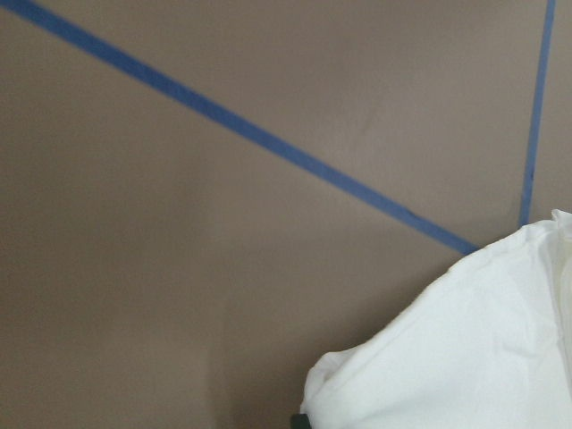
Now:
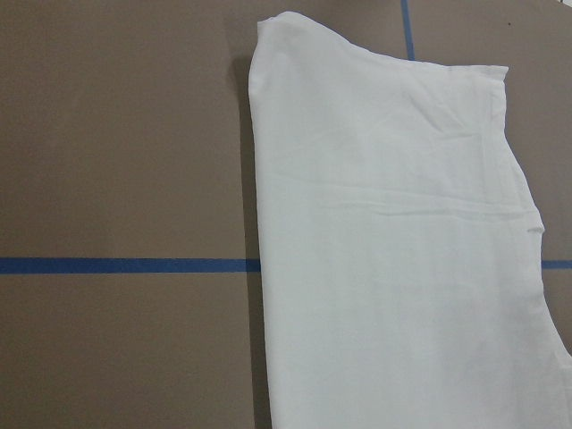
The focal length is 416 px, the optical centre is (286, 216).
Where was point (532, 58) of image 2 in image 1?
out of view
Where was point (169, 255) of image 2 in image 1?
[183, 75]
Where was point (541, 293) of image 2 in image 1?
out of view
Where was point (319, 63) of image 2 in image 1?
out of view
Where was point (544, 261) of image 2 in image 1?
out of view
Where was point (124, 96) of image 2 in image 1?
out of view
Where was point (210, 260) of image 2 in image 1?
[230, 108]
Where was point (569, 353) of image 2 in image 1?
out of view
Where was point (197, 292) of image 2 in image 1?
[197, 134]
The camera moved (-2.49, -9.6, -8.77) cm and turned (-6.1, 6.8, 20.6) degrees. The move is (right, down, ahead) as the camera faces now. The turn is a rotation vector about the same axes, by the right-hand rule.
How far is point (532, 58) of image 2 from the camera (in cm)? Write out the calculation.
Same point in image 1: out of view, so can't triangulate
Estimated depth ≈ 55.2 cm
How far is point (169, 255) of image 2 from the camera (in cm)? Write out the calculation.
Same point in image 1: (183, 75)
Lens distortion: small
With the camera's turn undone = (183, 75) rotated by (6.1, -6.8, -20.6) degrees = (69, 76)
Disparity in y = 76 − 255 = -179 px
Pixels from centre = 76 − 216 = -140 px
Depth = (focal length × move down − pixels from centre × move ahead) ÷ disparity = (416 × (-9.6) − (-140) × (-8.77)) ÷ (-179) = (-3993.6 − 1227.8) ÷ (-179) = -5221.4 ÷ (-179) = 29.2 cm
